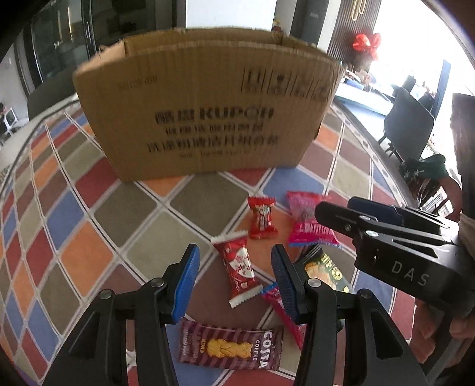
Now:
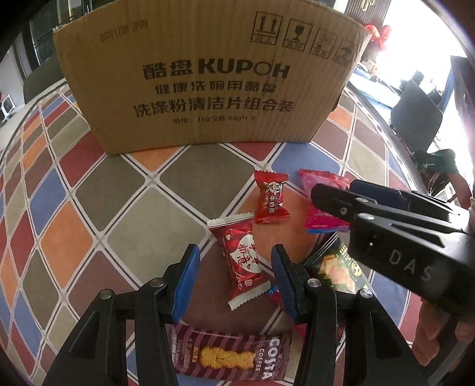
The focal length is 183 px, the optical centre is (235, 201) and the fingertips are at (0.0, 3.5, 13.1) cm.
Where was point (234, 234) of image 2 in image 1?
[232, 248]
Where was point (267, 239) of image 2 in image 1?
[259, 251]
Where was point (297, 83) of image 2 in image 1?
[281, 121]
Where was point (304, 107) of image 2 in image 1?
[289, 138]
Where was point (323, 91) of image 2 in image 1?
[304, 125]
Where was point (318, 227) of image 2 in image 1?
[299, 241]
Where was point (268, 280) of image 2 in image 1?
[260, 283]
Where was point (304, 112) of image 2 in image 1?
[289, 143]
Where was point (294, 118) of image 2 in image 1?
[281, 148]
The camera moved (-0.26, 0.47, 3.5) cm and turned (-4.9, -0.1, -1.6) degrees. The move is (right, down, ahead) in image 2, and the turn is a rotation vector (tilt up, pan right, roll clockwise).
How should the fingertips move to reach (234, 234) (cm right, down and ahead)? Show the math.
Same point in image 1: (232, 248)
Lens distortion: small
Without the rotation = (232, 248) rotated by (4.9, 0.1, 1.6) degrees = (231, 232)
Disparity in x = 231 − 234 = -3 px, too small to triangulate
Estimated depth ≈ 12.1 cm
Right of the camera = (x − centre x) × depth ÷ focal length = (234 − 235) × 12.1 ÷ 183 = -0.1 cm
Down from the camera = (y − centre y) × depth ÷ focal length = (234 − 201) × 12.1 ÷ 183 = 2.2 cm
Offset = (right, down, depth) − fingertips = (-0.1, 2.2, 12.1) − (0.0, 3.5, 13.1) = (-0.1, -1.3, -1.0) cm
Is that point where the fingertips would close? maybe
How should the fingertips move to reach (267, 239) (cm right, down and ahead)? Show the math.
Same point in image 1: (259, 251)
Lens distortion: small
Without the rotation = (259, 251) rotated by (4.9, 0.1, 1.6) degrees = (258, 235)
Disparity in x = 258 − 267 = -9 px, too small to triangulate
Estimated depth ≈ 14.1 cm
Right of the camera ≈ 2.6 cm
Down from the camera ≈ 3.0 cm
Offset = (right, down, depth) − fingertips = (2.6, 3.0, 14.1) − (0.0, 3.5, 13.1) = (2.6, -0.5, 1.0) cm
Is that point where the fingertips would close? maybe
